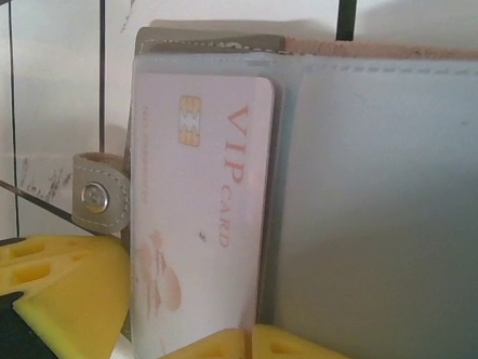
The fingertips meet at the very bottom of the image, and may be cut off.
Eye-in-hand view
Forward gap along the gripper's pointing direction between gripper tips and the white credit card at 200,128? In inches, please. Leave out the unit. 1.0
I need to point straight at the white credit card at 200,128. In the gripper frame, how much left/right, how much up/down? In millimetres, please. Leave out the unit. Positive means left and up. [+11, +42]
